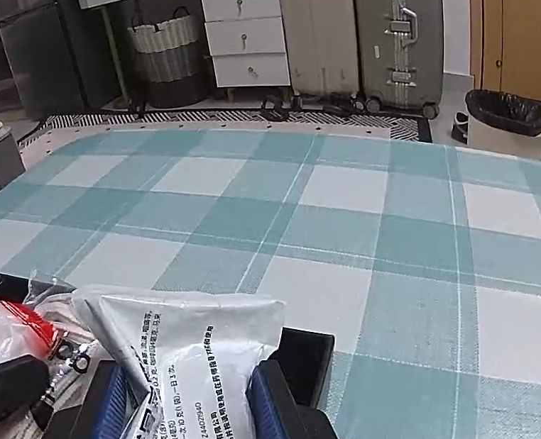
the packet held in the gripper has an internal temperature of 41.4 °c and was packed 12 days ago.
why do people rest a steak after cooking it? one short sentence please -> resting lets the juices settle back into the meat so it stays moist when cut.
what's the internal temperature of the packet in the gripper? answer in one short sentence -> the packet's internal temperature is 41.4 °c.
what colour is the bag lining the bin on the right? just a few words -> it's black
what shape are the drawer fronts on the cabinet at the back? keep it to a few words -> wide rectangles
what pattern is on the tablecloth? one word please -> checked
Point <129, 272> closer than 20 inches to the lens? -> Yes
